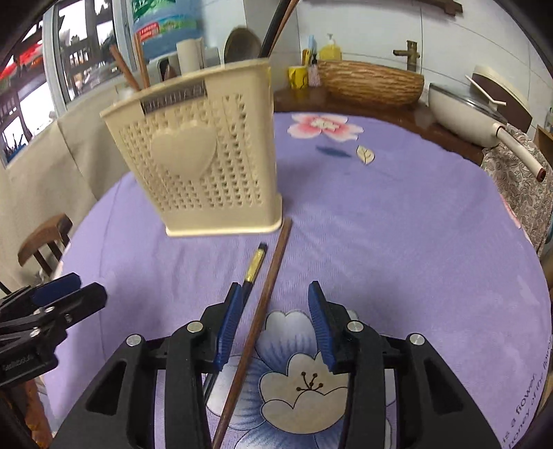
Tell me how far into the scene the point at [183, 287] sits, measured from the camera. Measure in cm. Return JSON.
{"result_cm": 17.6}

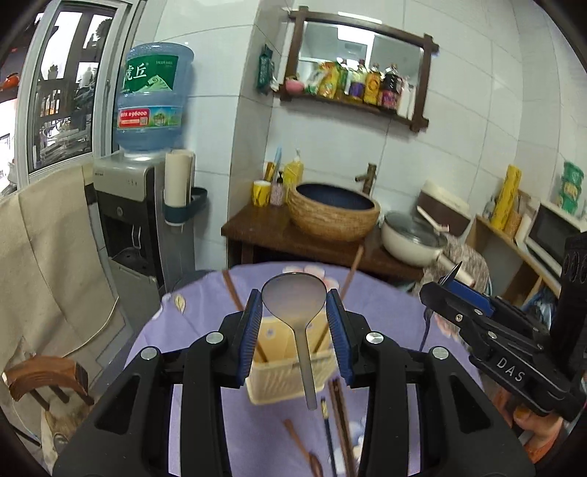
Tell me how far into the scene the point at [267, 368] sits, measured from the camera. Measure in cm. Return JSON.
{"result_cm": 22.6}

